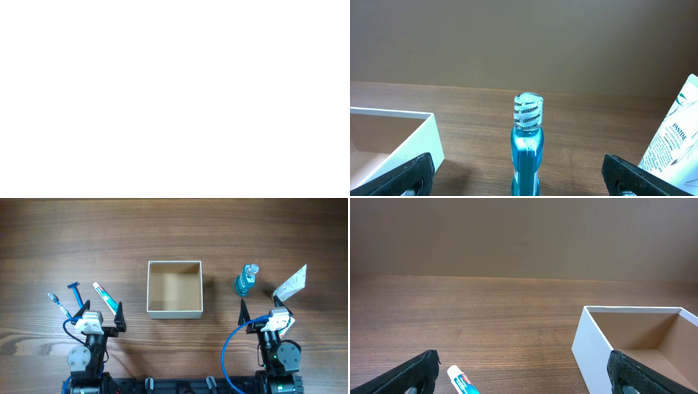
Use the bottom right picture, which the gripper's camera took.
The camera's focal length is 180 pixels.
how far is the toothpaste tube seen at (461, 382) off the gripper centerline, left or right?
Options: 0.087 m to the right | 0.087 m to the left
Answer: 0.087 m to the left
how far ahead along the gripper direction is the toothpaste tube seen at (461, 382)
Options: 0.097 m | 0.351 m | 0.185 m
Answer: 0.097 m
